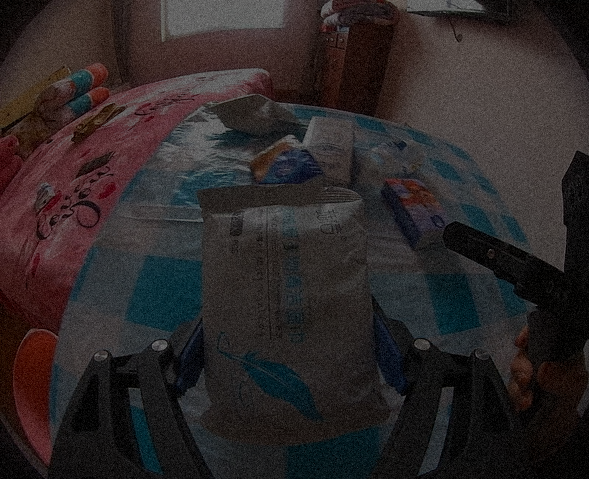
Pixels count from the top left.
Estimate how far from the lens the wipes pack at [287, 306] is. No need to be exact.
0.09 meters
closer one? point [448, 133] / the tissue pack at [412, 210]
the tissue pack at [412, 210]
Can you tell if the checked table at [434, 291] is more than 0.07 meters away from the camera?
yes
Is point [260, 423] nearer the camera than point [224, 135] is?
yes
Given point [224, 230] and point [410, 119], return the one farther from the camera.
point [410, 119]
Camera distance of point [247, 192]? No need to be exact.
0.12 meters
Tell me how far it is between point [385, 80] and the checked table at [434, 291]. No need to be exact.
1.61 meters
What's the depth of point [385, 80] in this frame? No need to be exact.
1.16 meters
